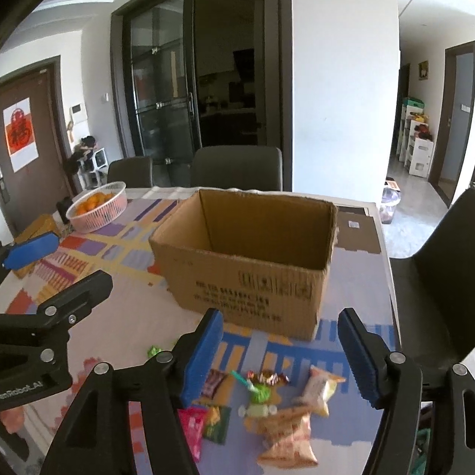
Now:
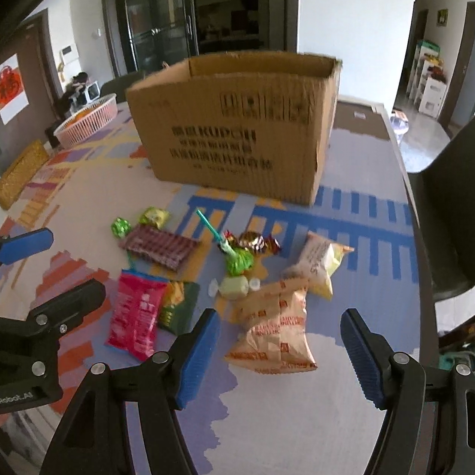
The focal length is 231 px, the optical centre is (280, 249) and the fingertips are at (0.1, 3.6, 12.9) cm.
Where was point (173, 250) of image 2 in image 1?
[207, 381]
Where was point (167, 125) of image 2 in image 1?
[191, 278]
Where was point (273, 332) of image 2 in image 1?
[289, 445]
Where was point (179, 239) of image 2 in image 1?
[210, 373]
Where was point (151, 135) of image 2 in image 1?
[175, 279]
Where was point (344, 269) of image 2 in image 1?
[338, 393]
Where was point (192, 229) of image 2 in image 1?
[219, 362]
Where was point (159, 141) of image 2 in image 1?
[182, 285]
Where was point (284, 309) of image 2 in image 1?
[295, 431]
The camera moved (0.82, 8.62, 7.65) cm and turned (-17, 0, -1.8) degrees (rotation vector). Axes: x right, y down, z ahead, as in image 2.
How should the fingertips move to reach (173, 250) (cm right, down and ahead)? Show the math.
In image 1: (207, 381)
Lens distortion: too large to triangulate
Depth by eye ~ 21.8 cm
Right of the camera ~ -10.9 cm
Down from the camera ~ 0.0 cm
From the fingertips = (right, down, depth) - fingertips = (-10.9, 0.0, 21.8) - (0.1, 3.6, 12.9) = (-11.0, -3.6, 8.9) cm
Between the fingers? no
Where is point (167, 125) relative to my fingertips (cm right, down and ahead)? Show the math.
In image 1: (191, 278)
Lens distortion: too large to triangulate
Depth by eye ~ 20.6 cm
Right of the camera ~ -12.5 cm
Down from the camera ~ -13.7 cm
From the fingertips = (right, down, depth) - fingertips = (-12.5, -13.7, 20.6) - (0.1, 3.6, 12.9) = (-12.6, -17.3, 7.7) cm
Between the fingers? no
